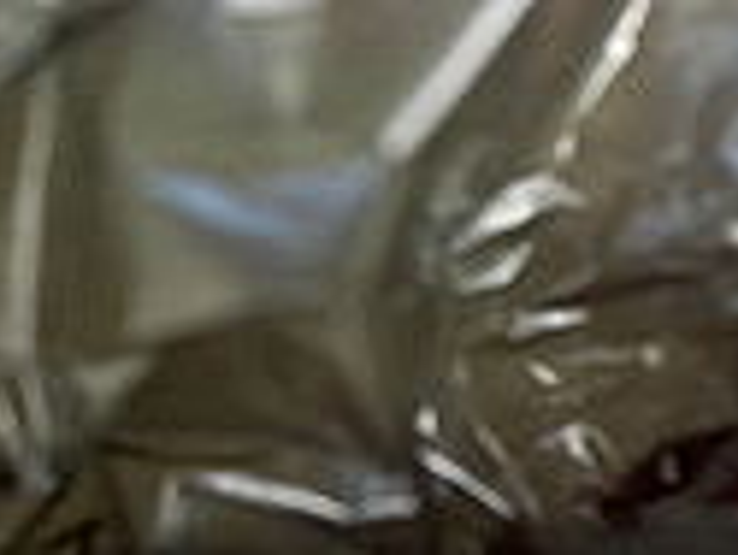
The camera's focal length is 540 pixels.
- The trash bag near column 274, row 268: less than 7 cm from camera? True or false? Write absent for anything that's not in the picture.
- False.
